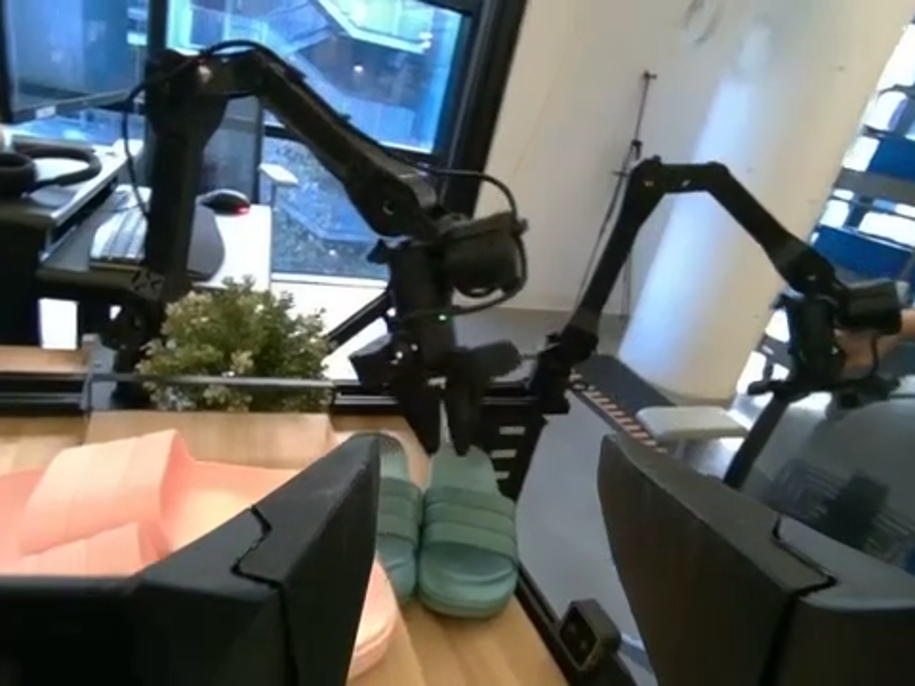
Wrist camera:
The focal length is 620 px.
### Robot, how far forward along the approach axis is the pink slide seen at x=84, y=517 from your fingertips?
about 17.7 centimetres

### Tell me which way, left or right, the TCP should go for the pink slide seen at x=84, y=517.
left

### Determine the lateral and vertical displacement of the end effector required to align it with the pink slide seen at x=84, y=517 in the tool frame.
19.0 centimetres to the left / 13.9 centimetres down

